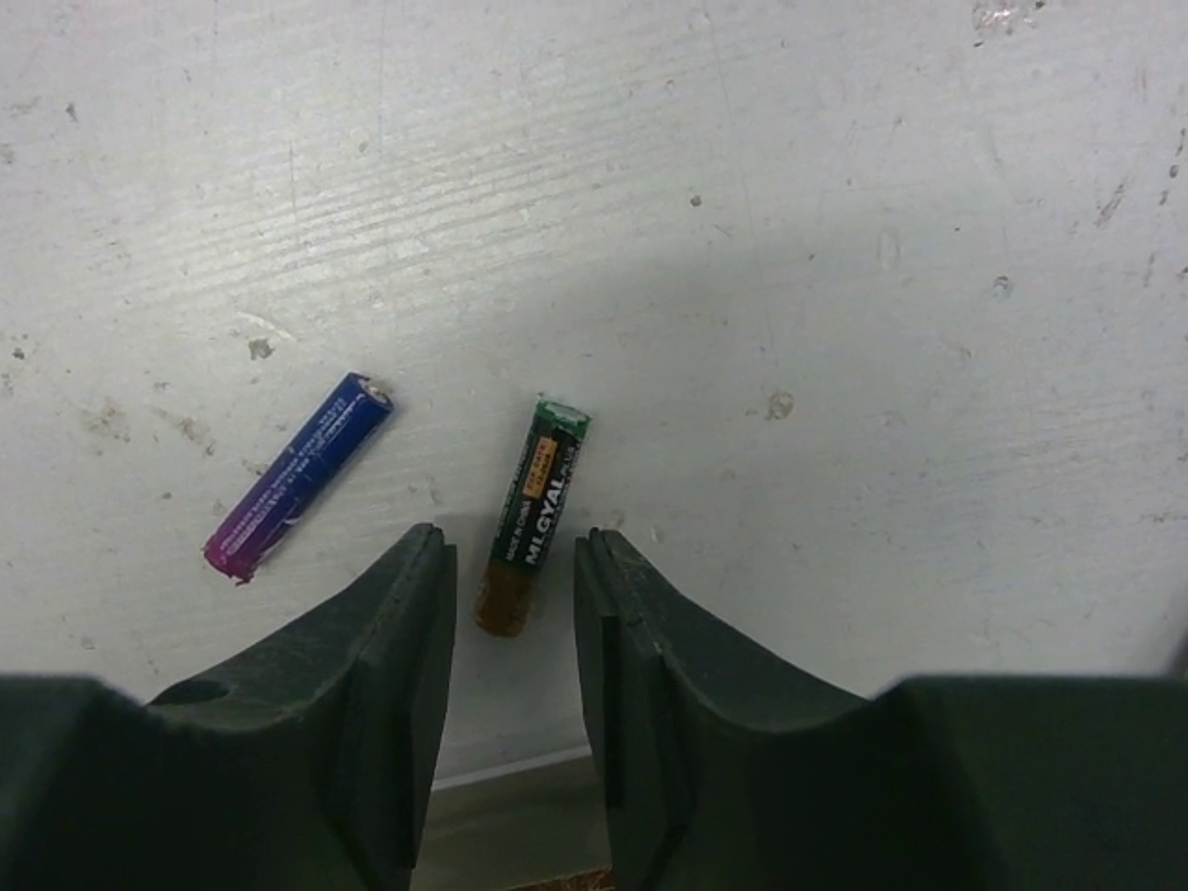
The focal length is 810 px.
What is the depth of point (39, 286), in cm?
14.5
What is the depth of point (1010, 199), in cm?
13.7
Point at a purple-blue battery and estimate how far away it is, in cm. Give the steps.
Position in the image: (357, 407)
Edge pixels: (219, 568), (376, 385)
Size in the image = sqrt((376 - 219)**2 + (568 - 385)**2) = 241 px
Real size ~ 4.4 cm
Distance = focal length * real size / size in the image = 810 * 4.4 / 241 = 14.8 cm
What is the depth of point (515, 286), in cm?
14.3
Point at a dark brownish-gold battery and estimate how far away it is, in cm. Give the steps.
Position in the image: (537, 492)
Edge pixels: (495, 635), (564, 406)
Size in the image = sqrt((564 - 495)**2 + (635 - 406)**2) = 239 px
Real size ~ 4.4 cm
Distance = focal length * real size / size in the image = 810 * 4.4 / 239 = 14.9 cm
